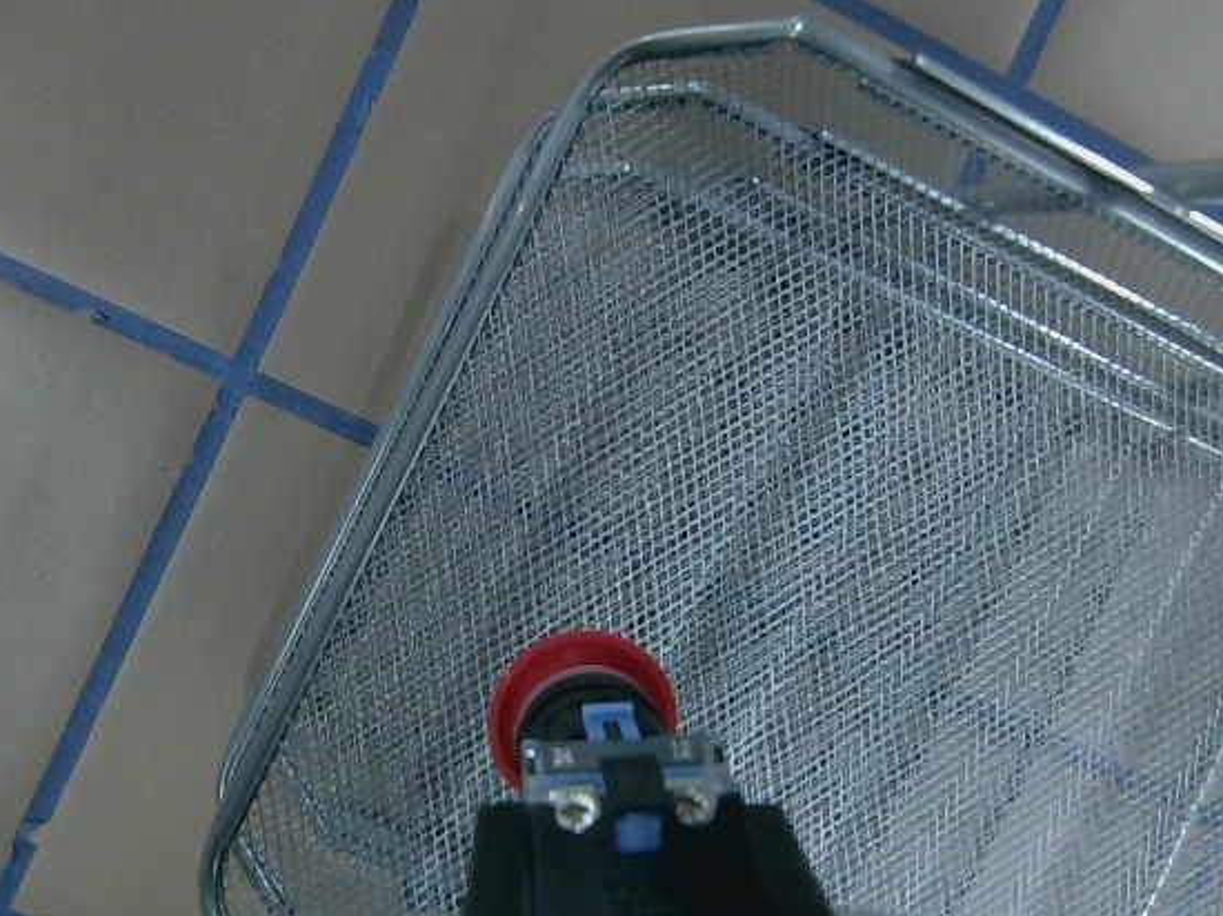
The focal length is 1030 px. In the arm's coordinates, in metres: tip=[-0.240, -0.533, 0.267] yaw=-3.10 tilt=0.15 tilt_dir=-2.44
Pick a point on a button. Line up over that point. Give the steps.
Button: at (577, 685)
Going straight down, the gripper lands at: (629, 868)
Error right in the picture ≈ -0.002 m
Error up in the picture ≈ 0.019 m
Picture right, in the arm's axes = (cos(yaw), sin(yaw)) = (cos(-3.10), sin(-3.10)) = (-0.999, -0.042)
Picture up, in the arm's axes = (-sin(yaw), cos(yaw)) = (0.042, -0.999)
Move = error right × picture right + error up × picture up = -0.002 × (-0.999, -0.042) + 0.019 × (0.042, -0.999) = (0.003, -0.019) m
Target = tip + move = (-0.240, -0.533) + (0.003, -0.019) = (-0.237, -0.552) m
Length of the move = √(0.003² + (-0.019)²) = 0.019 m
Already lined up (within 0.02 m)? 0.019 < 0.02, so yes
